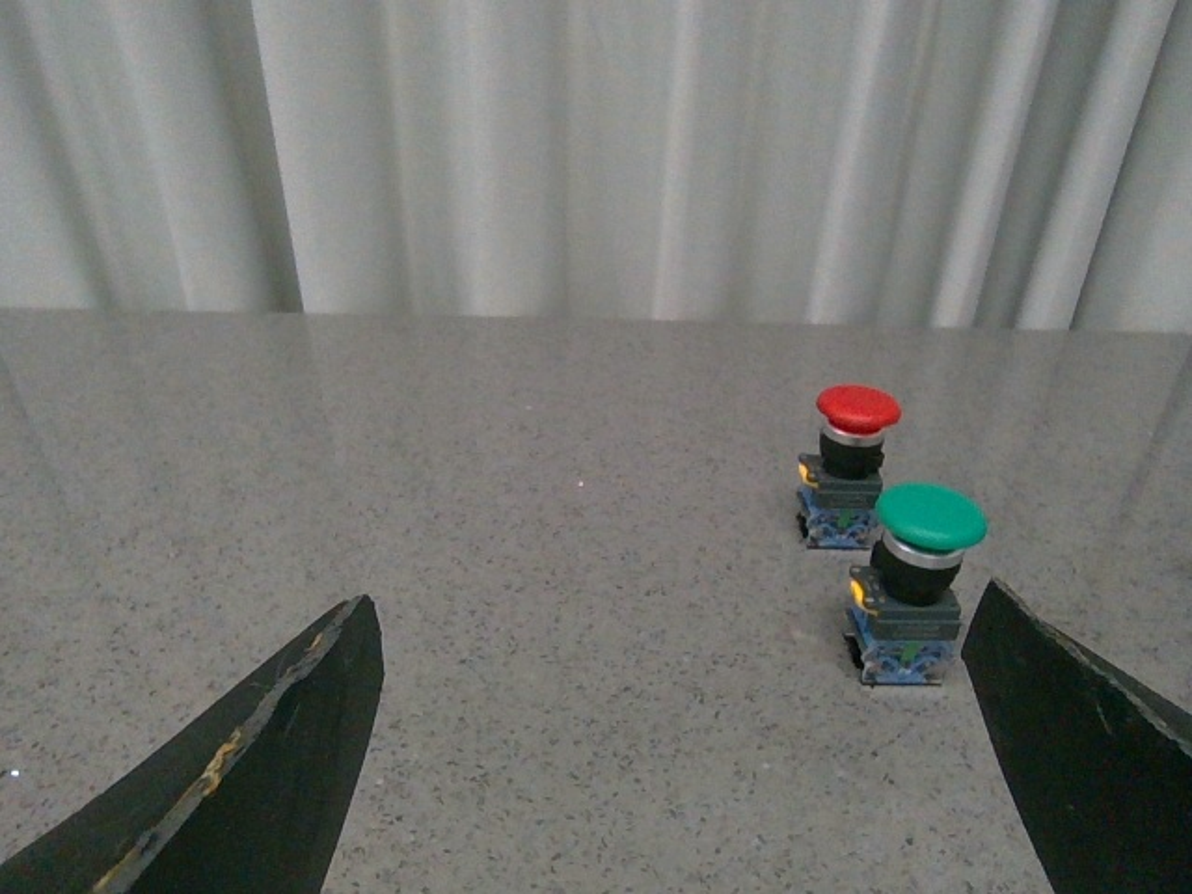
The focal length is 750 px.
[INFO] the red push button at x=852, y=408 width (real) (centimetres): 3.7
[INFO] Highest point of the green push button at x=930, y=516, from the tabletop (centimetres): 7.7
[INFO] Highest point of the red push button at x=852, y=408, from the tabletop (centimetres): 7.6
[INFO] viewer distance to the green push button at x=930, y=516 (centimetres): 26.5
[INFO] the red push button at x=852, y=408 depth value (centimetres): 34.4
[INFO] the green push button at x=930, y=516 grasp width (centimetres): 3.7
